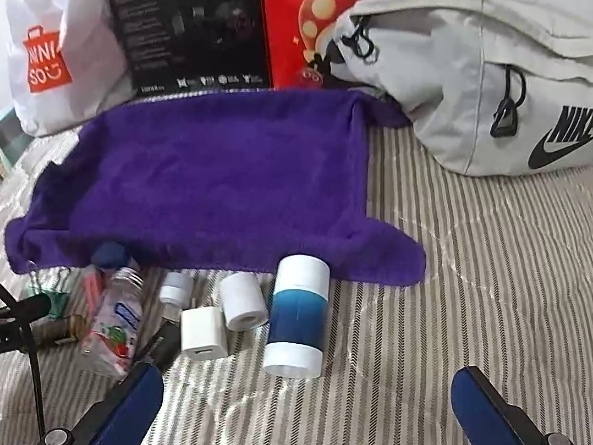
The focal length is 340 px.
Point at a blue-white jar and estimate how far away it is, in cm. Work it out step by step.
Pixel: (296, 338)
Edge pixels: (271, 312), (325, 320)
Size in the image = sqrt((325 - 271)^2 + (320 - 312)^2) = 55 px
Real size: about 3.4 cm
Distance from the camera = focal length * real size / size in the image = 340 * 3.4 / 55 = 21.0 cm
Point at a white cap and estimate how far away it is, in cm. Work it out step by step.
Pixel: (299, 270)
Edge pixels: (276, 273), (328, 278)
Size in the image = sqrt((328 - 276)^2 + (278 - 273)^2) = 52 px
Real size: about 3.4 cm
Distance from the camera = focal length * real size / size in the image = 340 * 3.4 / 52 = 22.2 cm
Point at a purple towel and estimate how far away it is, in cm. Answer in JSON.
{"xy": [217, 181], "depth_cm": 30.7}
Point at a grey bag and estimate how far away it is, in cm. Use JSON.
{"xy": [504, 84], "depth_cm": 21.6}
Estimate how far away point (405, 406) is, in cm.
19.9
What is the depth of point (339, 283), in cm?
24.8
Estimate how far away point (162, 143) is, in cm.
34.9
